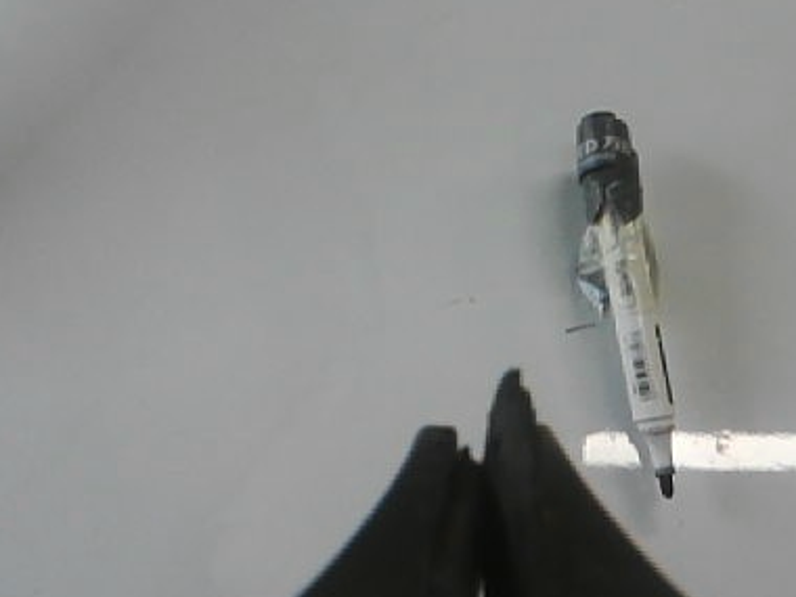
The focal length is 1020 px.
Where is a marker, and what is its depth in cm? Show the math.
Position in the image: (631, 300)
Edges: (598, 111), (635, 427)
Span in pixels = sqrt((635 - 598)^2 + (427 - 111)^2) = 318 px
Physical span: about 11.4 cm
Distance = focal length * physical span / span in pixels = 1020 * 11.4 / 318 = 36.6 cm
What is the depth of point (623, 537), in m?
0.095
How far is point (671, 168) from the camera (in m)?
0.397
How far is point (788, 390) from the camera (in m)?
0.375
